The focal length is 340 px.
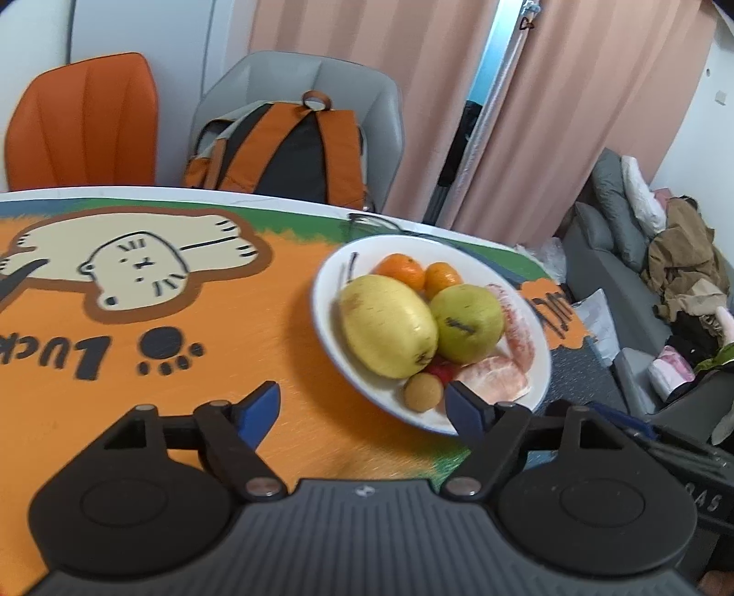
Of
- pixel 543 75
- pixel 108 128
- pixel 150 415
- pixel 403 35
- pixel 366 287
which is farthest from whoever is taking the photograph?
pixel 543 75

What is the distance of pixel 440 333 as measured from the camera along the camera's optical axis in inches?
9.26

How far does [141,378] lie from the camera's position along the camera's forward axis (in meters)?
0.198

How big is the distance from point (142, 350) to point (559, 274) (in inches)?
77.55

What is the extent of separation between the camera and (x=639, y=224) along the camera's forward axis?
1.419m

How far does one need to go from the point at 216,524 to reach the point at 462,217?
179.1 centimetres

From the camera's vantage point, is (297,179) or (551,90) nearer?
(297,179)

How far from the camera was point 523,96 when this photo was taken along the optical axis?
1.201 metres

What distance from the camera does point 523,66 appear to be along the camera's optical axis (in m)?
1.089

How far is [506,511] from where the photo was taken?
50mm

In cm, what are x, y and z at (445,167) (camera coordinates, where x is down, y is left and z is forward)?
(-68.0, -40.2, 154.9)

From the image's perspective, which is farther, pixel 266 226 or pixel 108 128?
pixel 108 128

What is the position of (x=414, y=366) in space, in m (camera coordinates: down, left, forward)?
(0.041, -0.033, 0.223)

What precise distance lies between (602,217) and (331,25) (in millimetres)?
1710

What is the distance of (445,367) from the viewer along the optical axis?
0.792ft

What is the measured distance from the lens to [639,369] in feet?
2.729

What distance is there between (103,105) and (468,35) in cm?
133.7

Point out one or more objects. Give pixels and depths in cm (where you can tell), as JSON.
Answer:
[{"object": "white plate", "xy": [330, 330], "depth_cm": 22.9}, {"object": "small brown longan", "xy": [422, 391], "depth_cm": 21.8}, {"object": "orange backpack", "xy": [285, 151], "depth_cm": 57.6}, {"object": "yellow pear", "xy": [388, 326], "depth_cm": 21.4}, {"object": "orange chair", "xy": [83, 124]}, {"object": "green pear", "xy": [468, 323], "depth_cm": 22.1}]
